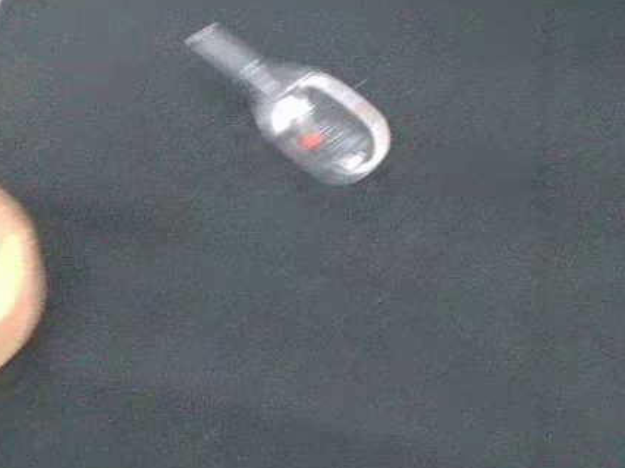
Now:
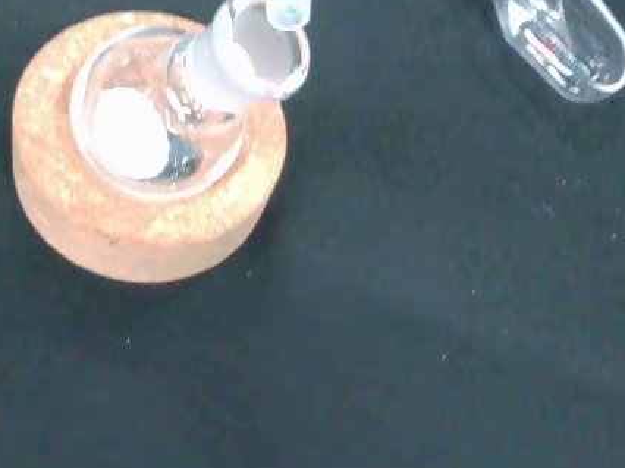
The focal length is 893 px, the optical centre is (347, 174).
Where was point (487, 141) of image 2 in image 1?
[257, 230]
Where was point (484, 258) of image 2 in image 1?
[254, 338]
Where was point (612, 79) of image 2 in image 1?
[368, 161]
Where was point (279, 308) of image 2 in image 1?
[48, 416]
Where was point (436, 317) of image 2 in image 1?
[205, 400]
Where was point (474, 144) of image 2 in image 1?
[244, 235]
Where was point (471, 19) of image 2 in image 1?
[241, 123]
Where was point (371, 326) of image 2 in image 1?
[140, 418]
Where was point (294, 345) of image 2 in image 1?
[63, 448]
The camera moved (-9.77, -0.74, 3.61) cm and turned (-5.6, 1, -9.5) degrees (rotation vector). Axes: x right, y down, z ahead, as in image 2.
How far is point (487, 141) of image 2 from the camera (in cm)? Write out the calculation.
Match in image 1: (257, 230)
Lens distortion: small
Corrected for the turn = (257, 230) rotated by (5.6, -1, 9.5) degrees = (241, 126)
Disparity in x = 241 - 487 = -246 px
Pixels from centre = 241 - 347 = -106 px
Depth = (focal length * move right - pixels from centre * move ahead) / disparity = (893 * (-9.77) - (-106) * 3.61) / (-246) = (-8724.61 - (-382.66)) / (-246) = -8341.95 / (-246) = 33.9 cm
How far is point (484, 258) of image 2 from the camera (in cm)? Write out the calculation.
Match in image 1: (254, 338)
Lens distortion: small
Corrected for the turn = (254, 338) rotated by (5.6, -1, 9.5) degrees = (221, 231)
Disparity in x = 221 - 484 = -263 px
Pixels from centre = 221 - 347 = -126 px
Depth = (focal length * move right - pixels from centre * move ahead) / disparity = (893 * (-9.77) - (-126) * 3.61) / (-263) = (-8724.61 - (-454.86)) / (-263) = -8269.75 / (-263) = 31.4 cm
